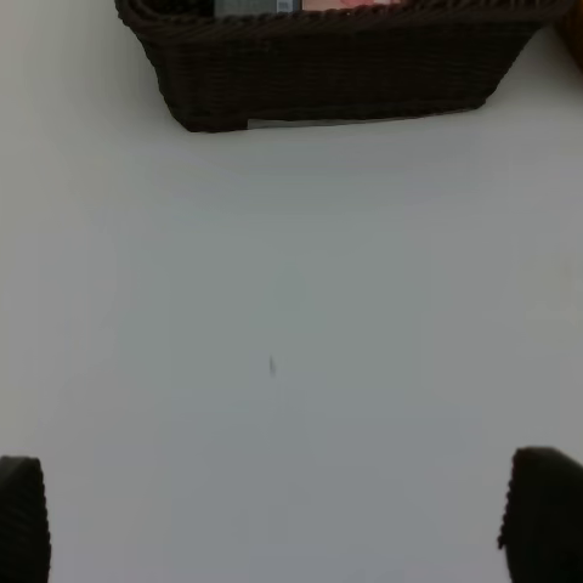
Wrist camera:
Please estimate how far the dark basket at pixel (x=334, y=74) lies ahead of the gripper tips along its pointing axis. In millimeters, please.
around 410 millimeters
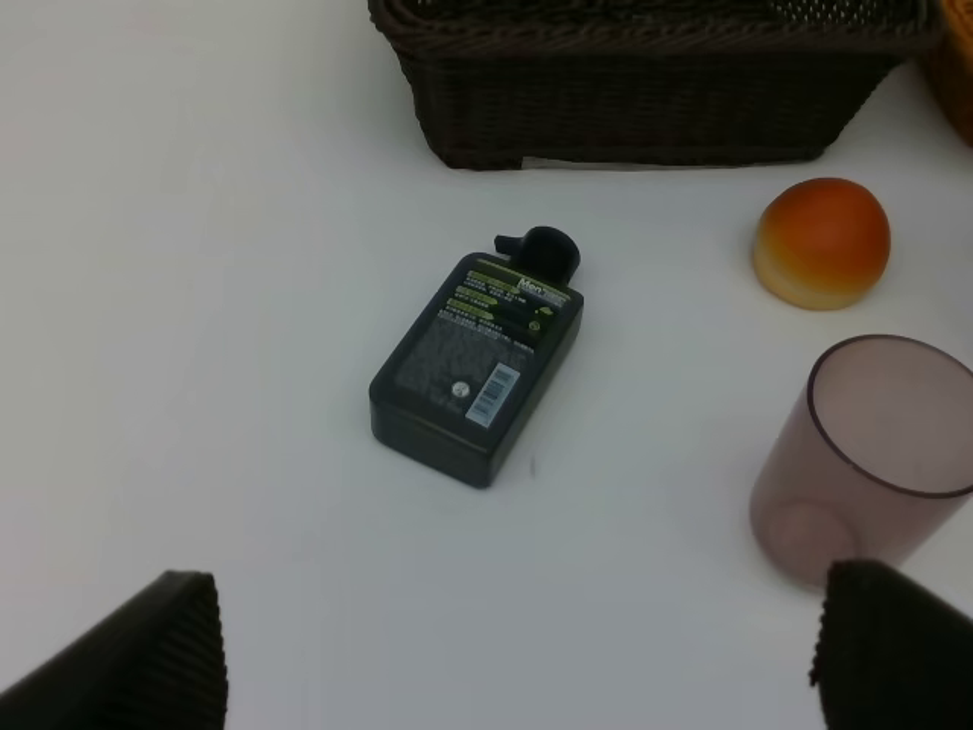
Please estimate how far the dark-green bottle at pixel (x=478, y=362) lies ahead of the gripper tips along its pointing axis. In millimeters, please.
around 273 millimeters
